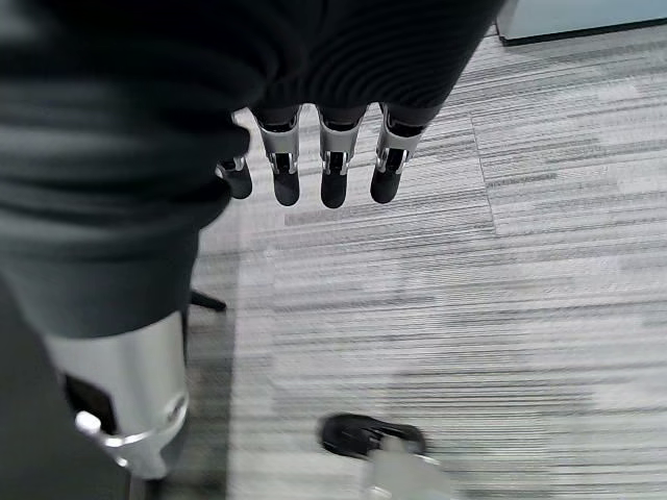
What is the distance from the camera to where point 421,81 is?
0.290 ft

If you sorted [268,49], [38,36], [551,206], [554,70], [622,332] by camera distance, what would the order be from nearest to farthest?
1. [38,36]
2. [268,49]
3. [622,332]
4. [551,206]
5. [554,70]

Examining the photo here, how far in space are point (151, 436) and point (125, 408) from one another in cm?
1.2

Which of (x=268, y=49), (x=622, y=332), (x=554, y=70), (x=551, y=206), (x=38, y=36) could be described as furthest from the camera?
(x=554, y=70)

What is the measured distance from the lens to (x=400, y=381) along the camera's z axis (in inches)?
23.33

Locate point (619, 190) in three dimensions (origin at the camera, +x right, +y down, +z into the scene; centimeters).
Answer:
(55.8, -14.1, 60.5)

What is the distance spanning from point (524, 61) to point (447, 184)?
0.343 meters

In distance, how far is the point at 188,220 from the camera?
6.5cm

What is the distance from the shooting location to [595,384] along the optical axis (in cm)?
52.5

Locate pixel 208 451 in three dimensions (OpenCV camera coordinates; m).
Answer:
(-0.211, 0.362, 0.646)

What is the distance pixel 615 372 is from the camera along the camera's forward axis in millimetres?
524

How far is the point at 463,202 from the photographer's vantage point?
664mm

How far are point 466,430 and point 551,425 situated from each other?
129 millimetres

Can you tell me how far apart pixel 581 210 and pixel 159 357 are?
75.9 centimetres

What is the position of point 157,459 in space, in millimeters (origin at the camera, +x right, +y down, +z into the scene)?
(-43, 52, 89)

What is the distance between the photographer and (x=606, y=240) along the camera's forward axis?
0.585 m

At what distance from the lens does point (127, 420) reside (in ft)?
0.251

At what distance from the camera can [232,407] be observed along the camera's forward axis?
65.9 cm

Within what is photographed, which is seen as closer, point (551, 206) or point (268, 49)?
point (268, 49)

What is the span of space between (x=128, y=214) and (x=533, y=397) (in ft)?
2.158

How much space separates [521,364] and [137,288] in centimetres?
64.3

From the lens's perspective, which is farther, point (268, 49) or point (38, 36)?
point (268, 49)

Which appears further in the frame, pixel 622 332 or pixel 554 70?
pixel 554 70
